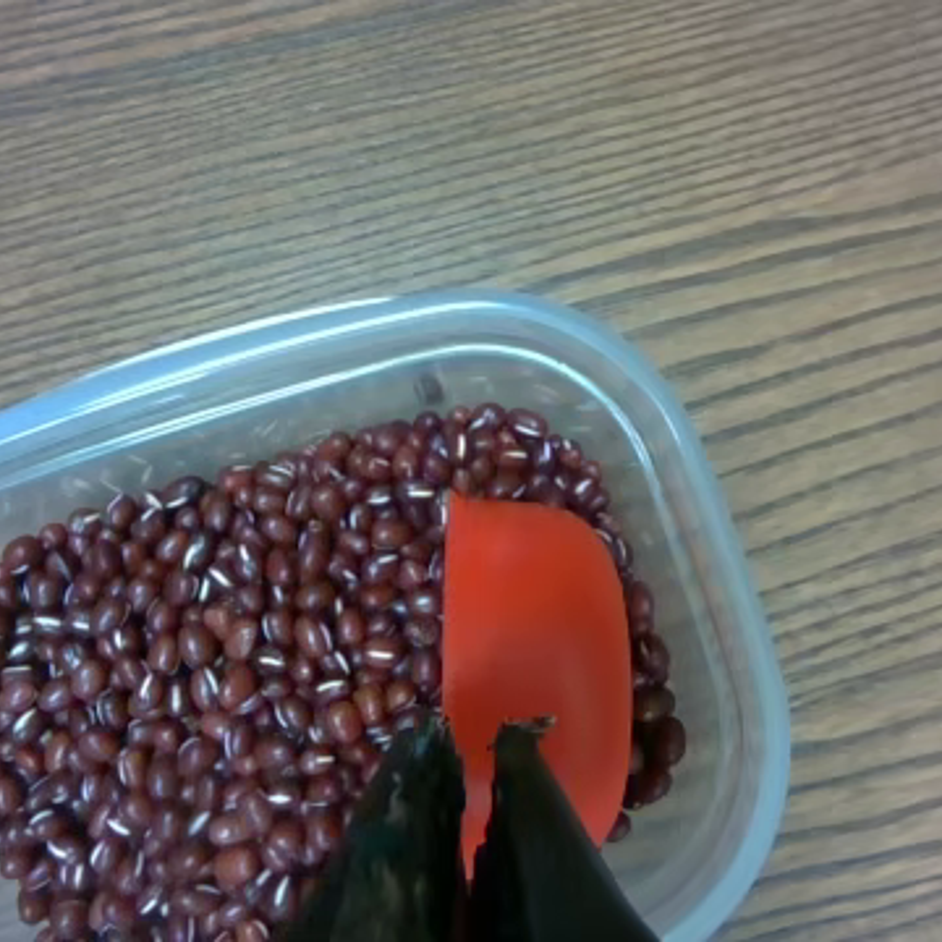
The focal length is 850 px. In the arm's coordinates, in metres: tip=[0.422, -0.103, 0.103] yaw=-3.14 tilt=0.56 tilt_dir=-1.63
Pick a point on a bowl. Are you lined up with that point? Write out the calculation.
Bowl: pixel (98, 440)
Going straight down, the gripper lands at: (472, 671)
Gap right in the picture ~ -0.065 m
Gap up in the picture ~ 0.044 m
Picture right, in the arm's axes = (cos(yaw), sin(yaw)) = (cos(-3.14), sin(-3.14)) = (-1.000, -0.002)
Picture up, in the arm's axes = (-sin(yaw), cos(yaw)) = (0.002, -1.000)
Move = gap right * picture right + gap up * picture up = -0.065 * (-1.000, -0.002) + 0.044 * (0.002, -1.000) = (0.065, -0.044) m
Target = tip + move = (0.422, -0.103) + (0.065, -0.044) = (0.487, -0.147) m
Distance to move = sqrt(0.065**2 + (-0.044)**2) = 0.078 m
Lined up (within 0.02 m)? 0.078 >= 0.02, so no
